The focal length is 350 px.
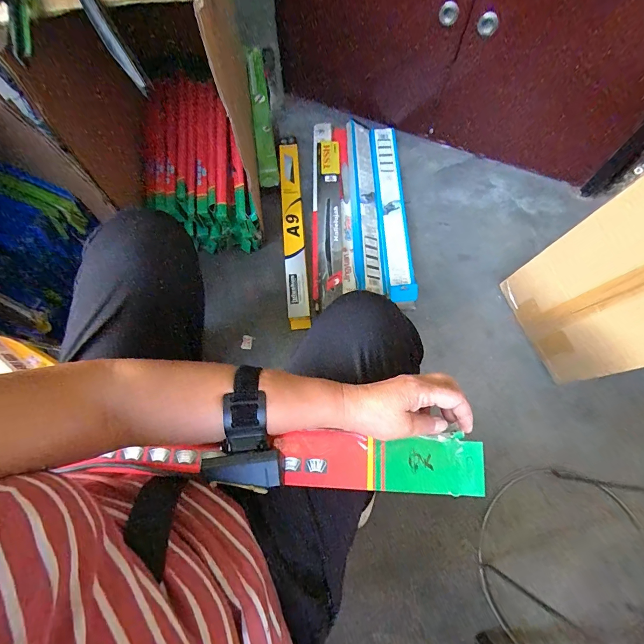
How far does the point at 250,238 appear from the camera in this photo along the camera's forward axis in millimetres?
887

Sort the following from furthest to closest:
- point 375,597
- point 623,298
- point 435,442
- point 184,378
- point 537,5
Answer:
1. point 537,5
2. point 375,597
3. point 623,298
4. point 435,442
5. point 184,378

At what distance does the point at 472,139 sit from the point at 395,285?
56.5cm

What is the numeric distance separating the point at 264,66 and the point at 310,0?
0.207 meters

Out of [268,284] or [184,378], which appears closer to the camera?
[184,378]

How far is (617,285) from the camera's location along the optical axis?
22.51 inches

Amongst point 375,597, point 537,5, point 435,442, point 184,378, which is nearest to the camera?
point 184,378

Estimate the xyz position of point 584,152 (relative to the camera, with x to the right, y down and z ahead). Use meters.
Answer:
(0.745, -0.480, 1.002)

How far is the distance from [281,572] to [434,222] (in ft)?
2.715

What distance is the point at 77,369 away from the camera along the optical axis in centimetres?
27.0

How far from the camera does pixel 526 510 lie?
2.276 feet

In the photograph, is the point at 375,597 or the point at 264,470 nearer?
the point at 264,470

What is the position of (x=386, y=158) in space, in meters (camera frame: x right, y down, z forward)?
(0.179, -0.452, 0.975)

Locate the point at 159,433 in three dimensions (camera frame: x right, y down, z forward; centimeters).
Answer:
(-13.1, 9.0, 28.6)

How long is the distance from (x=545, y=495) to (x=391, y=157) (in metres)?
0.881

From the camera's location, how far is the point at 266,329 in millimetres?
832

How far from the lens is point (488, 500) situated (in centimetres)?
70.1

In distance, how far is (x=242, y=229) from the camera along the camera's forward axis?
858 mm

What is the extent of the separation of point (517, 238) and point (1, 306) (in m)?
1.129

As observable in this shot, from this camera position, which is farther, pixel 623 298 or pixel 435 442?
pixel 623 298

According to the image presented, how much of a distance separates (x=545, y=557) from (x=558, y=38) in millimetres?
1104

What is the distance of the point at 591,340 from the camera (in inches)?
25.83

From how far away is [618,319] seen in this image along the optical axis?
593 millimetres
